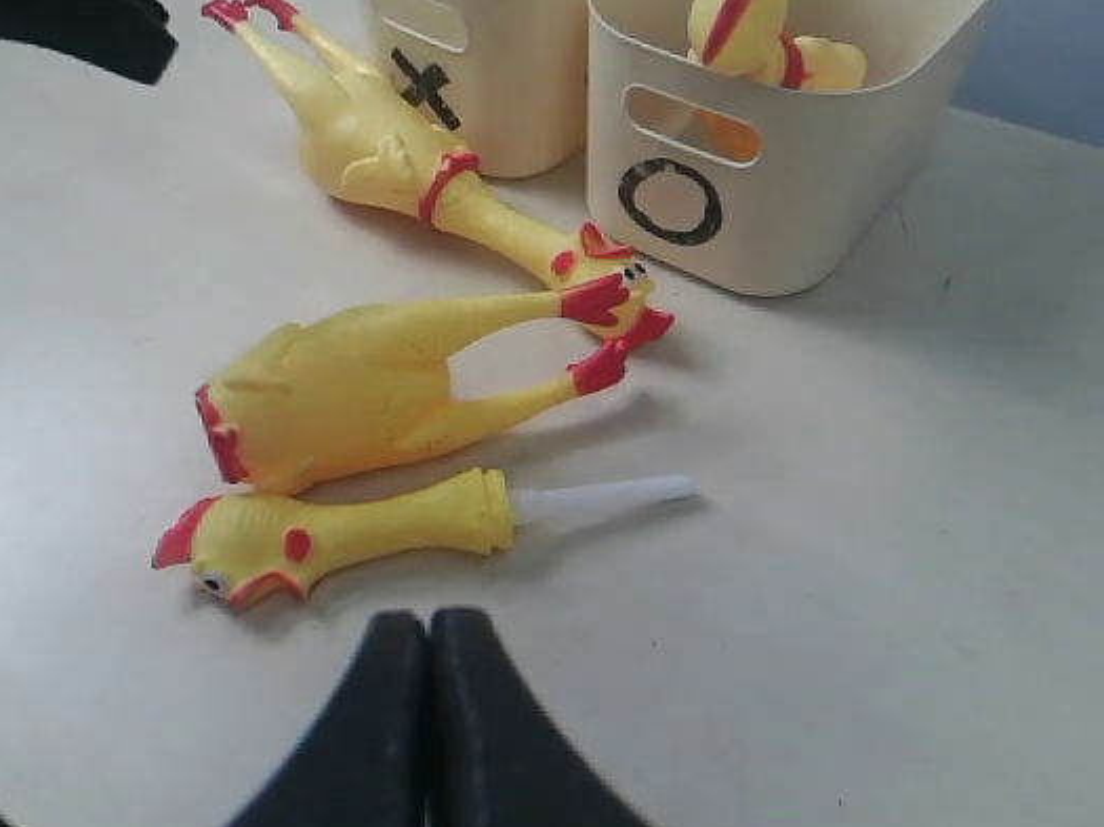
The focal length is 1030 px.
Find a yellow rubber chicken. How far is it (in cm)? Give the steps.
Location: (343, 394)
Endpoints: (408, 301), (447, 450)
Size in pixels = √((447 - 408)² + (450 - 301)²) = 154 px
Real size ≈ 8.0 cm
Distance from the camera = focal length · real size / size in pixels = 1030 · 8.0 / 154 = 53.5 cm
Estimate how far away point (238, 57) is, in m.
0.804
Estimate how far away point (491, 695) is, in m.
0.094
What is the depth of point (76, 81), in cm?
79.4
